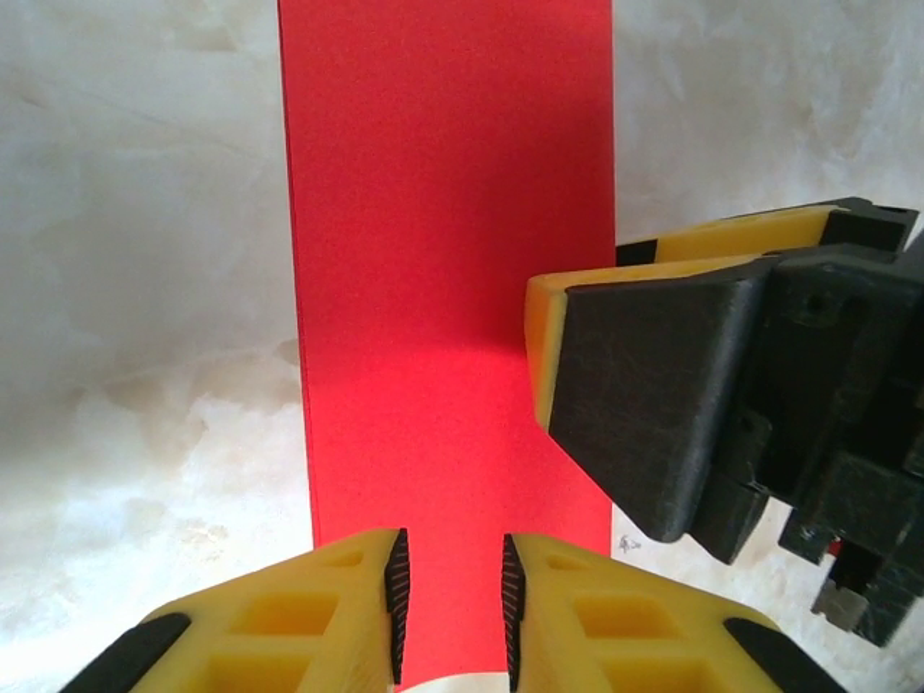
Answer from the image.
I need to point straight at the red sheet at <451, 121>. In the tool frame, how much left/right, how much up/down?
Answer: 0.2 centimetres left, 6.1 centimetres up.
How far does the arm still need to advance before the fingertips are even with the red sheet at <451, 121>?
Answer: About 9.2 centimetres.
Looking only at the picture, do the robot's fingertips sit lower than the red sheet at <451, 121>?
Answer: Yes.
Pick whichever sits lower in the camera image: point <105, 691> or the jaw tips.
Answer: Point <105, 691>.
